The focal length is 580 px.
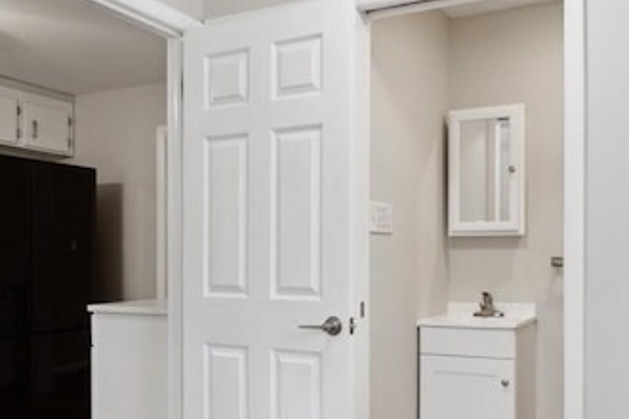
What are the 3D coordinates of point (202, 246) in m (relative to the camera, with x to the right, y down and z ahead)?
(-0.41, 0.15, 2.39)

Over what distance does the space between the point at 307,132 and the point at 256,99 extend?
0.26 m

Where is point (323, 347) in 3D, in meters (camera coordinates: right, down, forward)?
(0.04, 0.49, 2.04)

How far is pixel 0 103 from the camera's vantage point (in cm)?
469

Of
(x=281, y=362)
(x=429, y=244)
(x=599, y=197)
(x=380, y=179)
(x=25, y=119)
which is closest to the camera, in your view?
(x=599, y=197)

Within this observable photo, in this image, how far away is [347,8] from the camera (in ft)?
6.96

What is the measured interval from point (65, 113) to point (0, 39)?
4.02 feet

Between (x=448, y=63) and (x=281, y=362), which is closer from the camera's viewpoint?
(x=281, y=362)

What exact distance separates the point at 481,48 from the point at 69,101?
136 inches

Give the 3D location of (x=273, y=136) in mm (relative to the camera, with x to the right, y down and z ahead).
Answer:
(-132, -260, 2228)

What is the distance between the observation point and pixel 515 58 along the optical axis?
123 inches

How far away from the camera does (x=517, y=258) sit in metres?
3.01

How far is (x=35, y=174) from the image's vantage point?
14.5ft

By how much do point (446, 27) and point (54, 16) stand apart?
83.2 inches

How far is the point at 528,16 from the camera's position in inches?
122

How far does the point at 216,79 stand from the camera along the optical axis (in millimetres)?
2410

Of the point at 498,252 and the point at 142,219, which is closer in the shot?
the point at 498,252

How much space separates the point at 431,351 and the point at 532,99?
146 cm

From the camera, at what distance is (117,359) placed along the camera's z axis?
2.91 m

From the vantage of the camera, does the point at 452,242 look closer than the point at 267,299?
No

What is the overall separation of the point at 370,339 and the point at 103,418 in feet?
4.64

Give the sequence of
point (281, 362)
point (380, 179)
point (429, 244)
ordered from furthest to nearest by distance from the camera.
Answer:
1. point (429, 244)
2. point (380, 179)
3. point (281, 362)

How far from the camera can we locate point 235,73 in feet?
7.73
